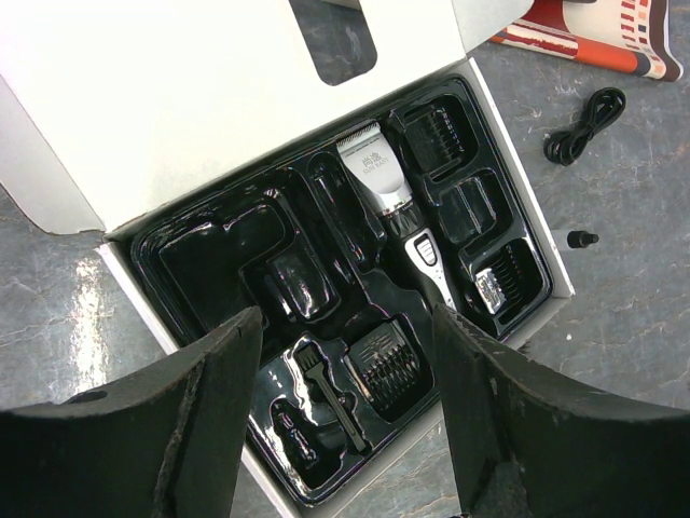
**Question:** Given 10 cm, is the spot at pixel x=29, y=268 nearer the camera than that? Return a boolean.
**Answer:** false

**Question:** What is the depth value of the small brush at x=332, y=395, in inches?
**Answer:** 10.4 in

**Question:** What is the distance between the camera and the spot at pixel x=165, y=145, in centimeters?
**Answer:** 21.2 cm

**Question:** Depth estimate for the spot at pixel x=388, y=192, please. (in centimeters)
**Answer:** 28.7 cm

